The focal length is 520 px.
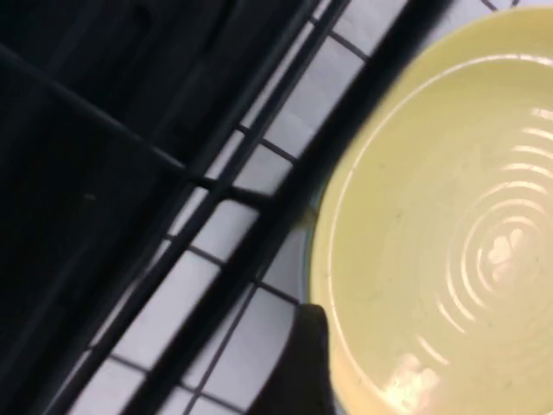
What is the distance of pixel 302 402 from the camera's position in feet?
0.254

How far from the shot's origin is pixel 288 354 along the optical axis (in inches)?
3.59

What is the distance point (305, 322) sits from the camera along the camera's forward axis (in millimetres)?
103

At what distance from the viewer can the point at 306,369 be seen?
0.086 m

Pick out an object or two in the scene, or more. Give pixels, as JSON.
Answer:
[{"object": "plate", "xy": [449, 225]}]
